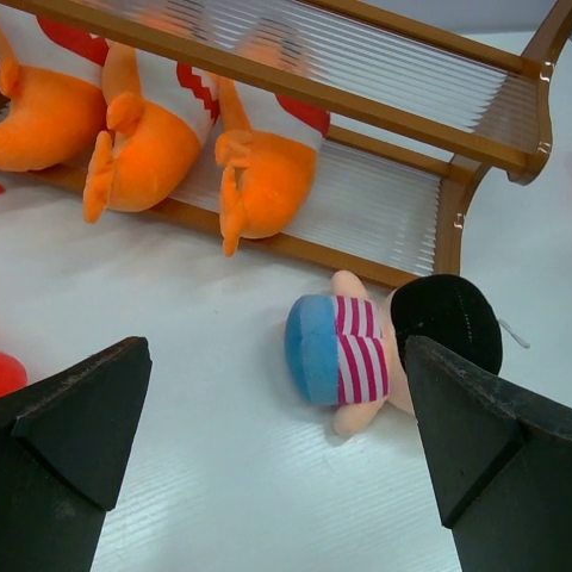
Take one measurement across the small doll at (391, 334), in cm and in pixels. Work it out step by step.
Actual size: about 15.6 cm
Opposite edges: (294, 381), (481, 292)
Size in pixels = sqrt((481 - 294)^2 + (381 - 292)^2) = 207 px
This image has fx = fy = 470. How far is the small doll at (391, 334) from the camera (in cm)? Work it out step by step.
Distance from the camera = focal length * actual size / size in pixels = 470 * 15.6 / 207 = 35.4 cm
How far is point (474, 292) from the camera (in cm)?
35.1
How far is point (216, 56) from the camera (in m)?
0.334
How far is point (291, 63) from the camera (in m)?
0.373
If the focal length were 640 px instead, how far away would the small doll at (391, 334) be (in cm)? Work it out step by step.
Distance from the camera = focal length * actual size / size in pixels = 640 * 15.6 / 207 = 48.2 cm
